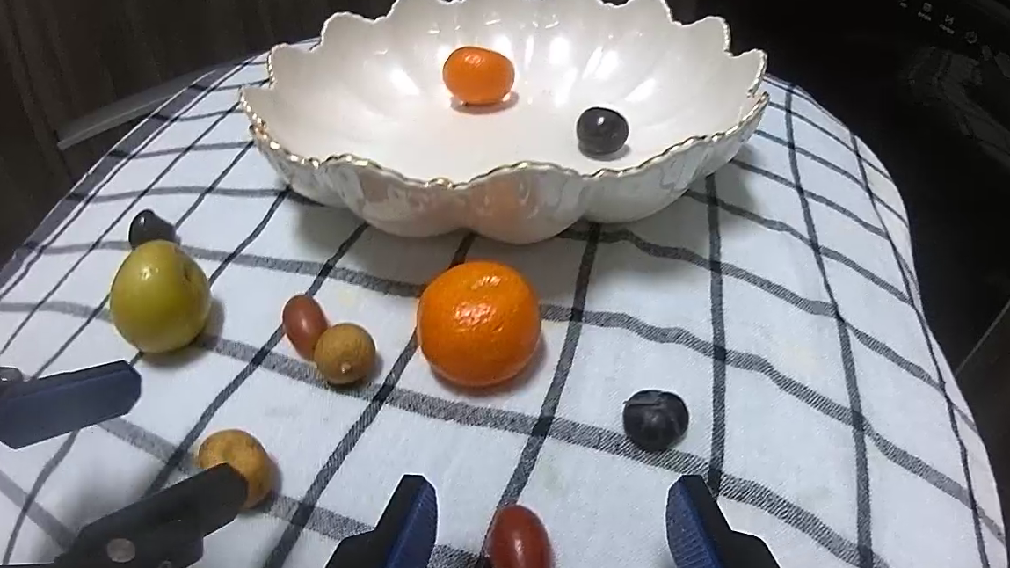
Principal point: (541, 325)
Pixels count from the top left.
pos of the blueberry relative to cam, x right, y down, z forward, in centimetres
[3.4, 2.5, 17.5]
